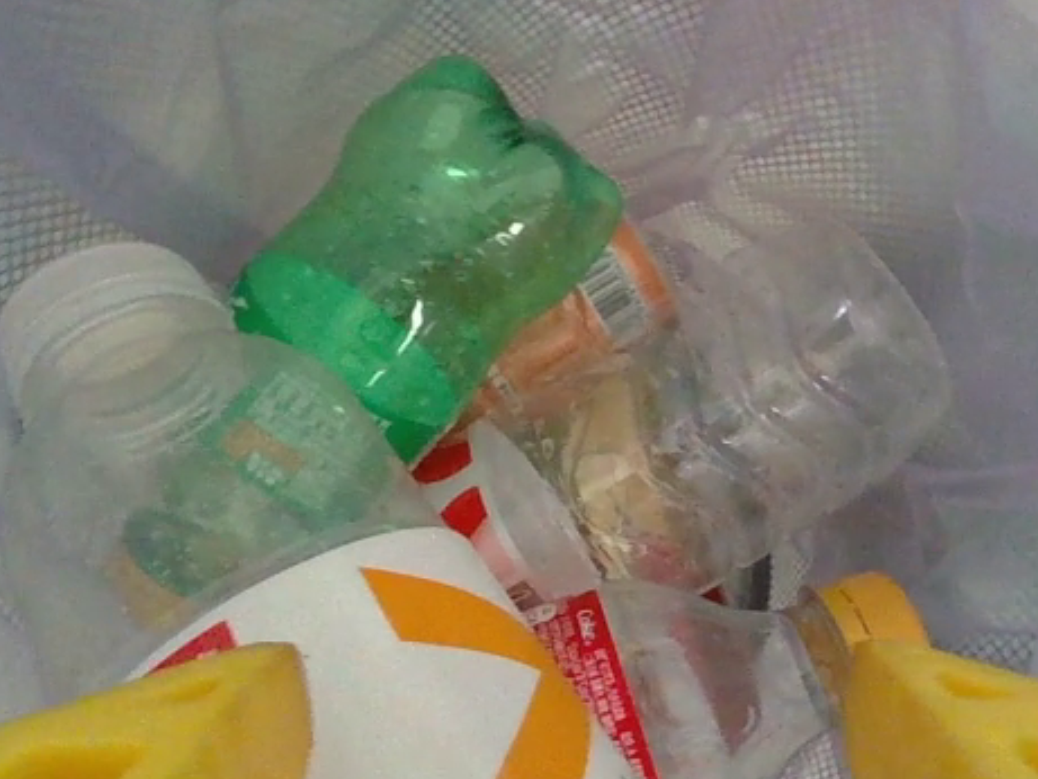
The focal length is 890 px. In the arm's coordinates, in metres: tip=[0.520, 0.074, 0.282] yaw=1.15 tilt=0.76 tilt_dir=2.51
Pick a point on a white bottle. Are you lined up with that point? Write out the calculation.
White bottle: at (422, 712)
Going straight down, the gripper lands at: (532, 673)
Error right in the image ~ -0.015 m
Error up in the image ~ -0.003 m
Image right, in the arm's axes = (cos(yaw), sin(yaw)) = (cos(1.15), sin(1.15)) = (0.408, 0.913)
Image up, in the arm's axes = (-sin(yaw), cos(yaw)) = (-0.913, 0.408)
Move = error right * image right + error up * image up = -0.015 * (0.408, 0.913) + (-0.003) * (-0.913, 0.408) = (-0.003, -0.015) m
Target = tip + move = (0.520, 0.074) + (-0.003, -0.015) = (0.517, 0.059) m
Distance to move = sqrt((-0.003)**2 + (-0.015)**2) = 0.015 m
Lined up (within 0.02 m)? 0.015 < 0.02, so yes
